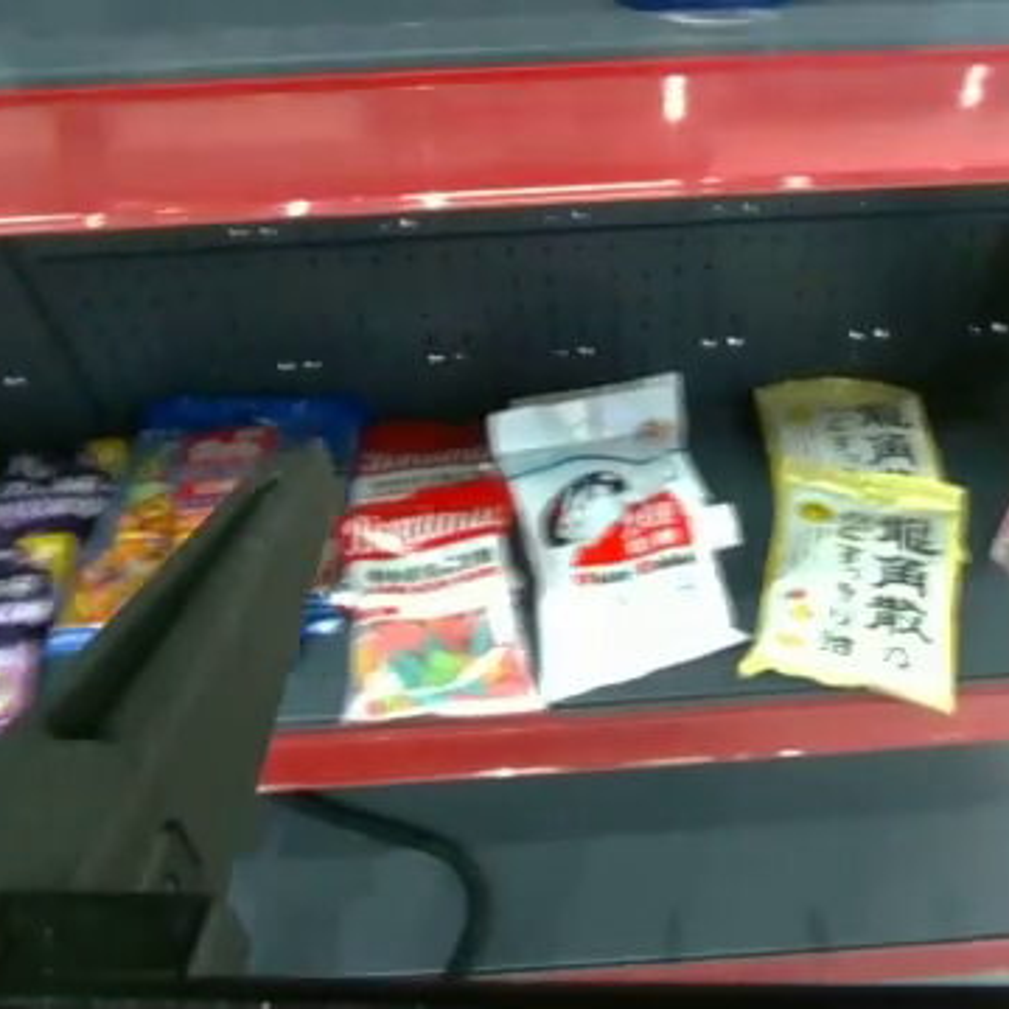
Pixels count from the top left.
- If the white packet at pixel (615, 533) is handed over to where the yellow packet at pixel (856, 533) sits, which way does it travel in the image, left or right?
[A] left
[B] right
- [B]
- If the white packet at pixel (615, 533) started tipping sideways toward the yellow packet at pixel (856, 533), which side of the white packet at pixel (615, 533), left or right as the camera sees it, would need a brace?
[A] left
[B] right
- [B]
